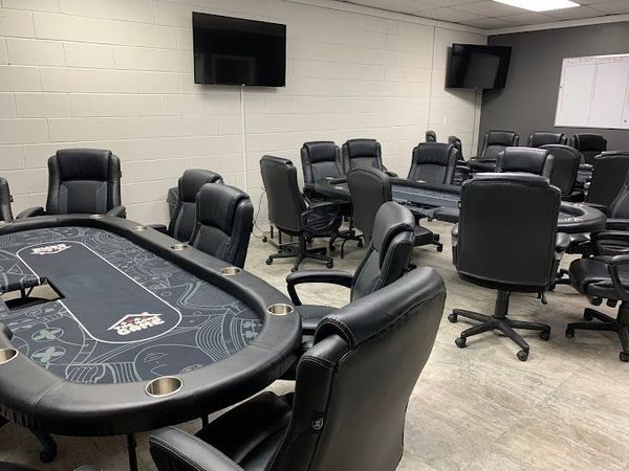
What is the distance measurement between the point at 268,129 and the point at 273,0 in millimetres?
1400

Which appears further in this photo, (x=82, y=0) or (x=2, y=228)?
(x=82, y=0)

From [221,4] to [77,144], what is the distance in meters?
2.06

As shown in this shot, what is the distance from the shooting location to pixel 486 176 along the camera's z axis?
8.53ft

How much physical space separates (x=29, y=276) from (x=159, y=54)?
315cm

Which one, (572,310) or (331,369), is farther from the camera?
(572,310)

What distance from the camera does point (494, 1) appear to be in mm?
5691

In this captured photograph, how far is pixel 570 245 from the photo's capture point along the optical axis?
351 cm

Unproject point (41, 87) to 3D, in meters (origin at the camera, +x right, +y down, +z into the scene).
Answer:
(-2.29, -1.25, 3.88)

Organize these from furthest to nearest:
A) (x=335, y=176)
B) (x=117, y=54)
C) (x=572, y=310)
(x=335, y=176)
(x=117, y=54)
(x=572, y=310)

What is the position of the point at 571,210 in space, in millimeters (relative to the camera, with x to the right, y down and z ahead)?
(1847, -177, 3312)

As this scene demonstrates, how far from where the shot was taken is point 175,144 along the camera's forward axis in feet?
15.6

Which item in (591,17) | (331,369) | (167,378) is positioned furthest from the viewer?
(591,17)

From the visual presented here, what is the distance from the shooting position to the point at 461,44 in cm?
741

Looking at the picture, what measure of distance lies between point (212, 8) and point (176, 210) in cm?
265

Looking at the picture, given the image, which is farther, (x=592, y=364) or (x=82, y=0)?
(x=82, y=0)

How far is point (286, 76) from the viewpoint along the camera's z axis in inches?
215

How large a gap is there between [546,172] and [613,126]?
12.1ft

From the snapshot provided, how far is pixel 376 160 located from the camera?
5.85 metres

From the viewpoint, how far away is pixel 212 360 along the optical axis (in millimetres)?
1368

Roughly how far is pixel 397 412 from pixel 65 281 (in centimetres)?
153

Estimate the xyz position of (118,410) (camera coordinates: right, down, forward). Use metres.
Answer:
(-0.46, 0.42, 1.10)

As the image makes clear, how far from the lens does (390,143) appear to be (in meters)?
6.96
